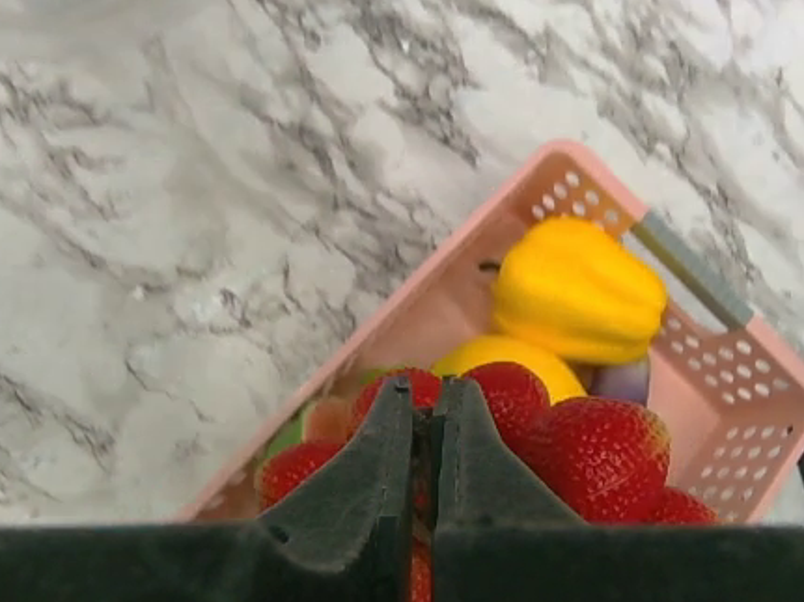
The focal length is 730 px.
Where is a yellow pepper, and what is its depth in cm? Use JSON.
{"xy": [573, 293], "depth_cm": 37.9}
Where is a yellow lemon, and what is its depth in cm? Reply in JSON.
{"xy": [562, 377], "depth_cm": 38.0}
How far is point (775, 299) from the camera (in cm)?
50.3
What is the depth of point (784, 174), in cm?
53.0
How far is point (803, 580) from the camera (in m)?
0.031
